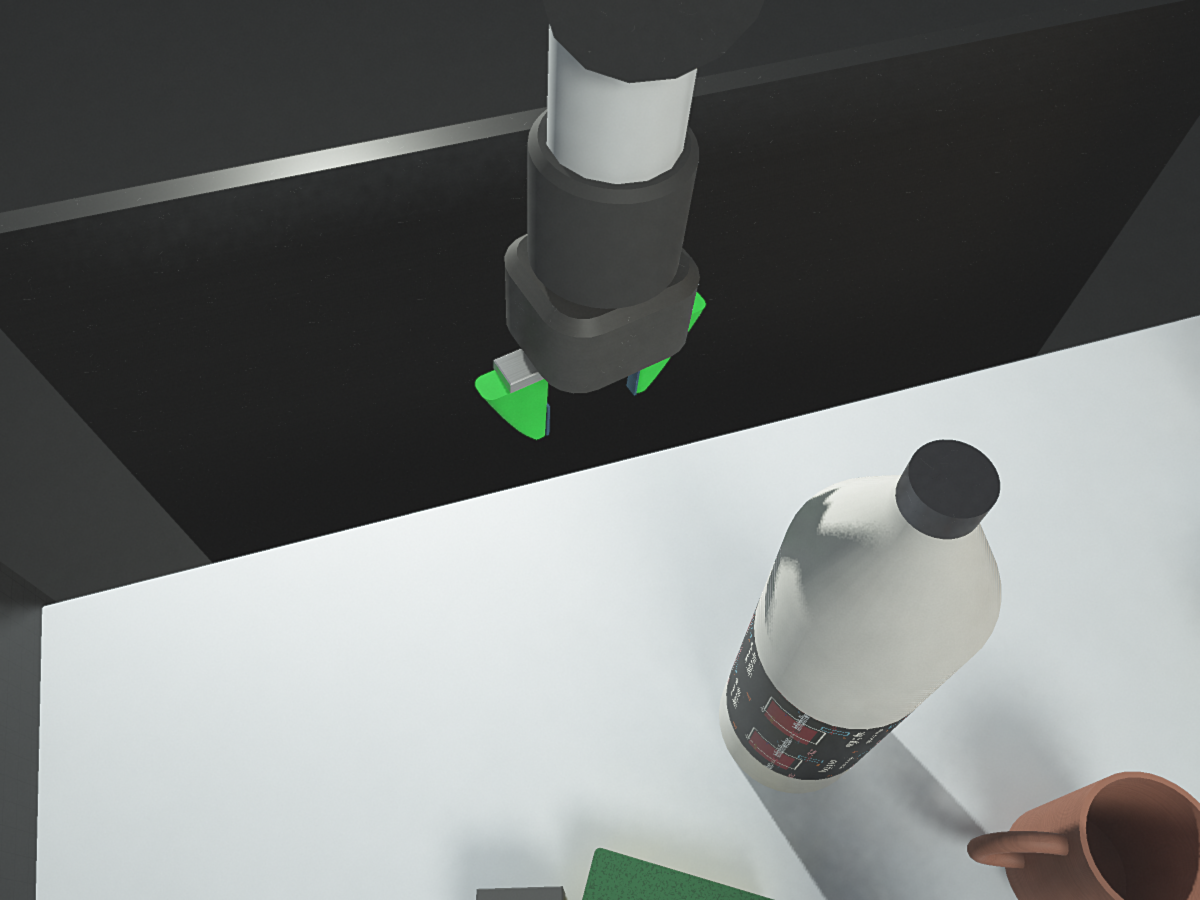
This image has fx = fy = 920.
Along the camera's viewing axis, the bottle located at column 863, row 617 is 0.34 m out.
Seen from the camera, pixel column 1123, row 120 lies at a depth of 0.86 m.
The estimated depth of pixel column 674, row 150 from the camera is 0.28 m.
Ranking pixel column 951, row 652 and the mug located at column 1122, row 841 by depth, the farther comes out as the mug located at column 1122, row 841.
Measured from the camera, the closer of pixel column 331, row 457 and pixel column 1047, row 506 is pixel column 1047, row 506.
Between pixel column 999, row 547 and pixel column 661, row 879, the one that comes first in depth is pixel column 661, row 879.
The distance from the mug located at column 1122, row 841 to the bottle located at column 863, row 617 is 0.31 m.
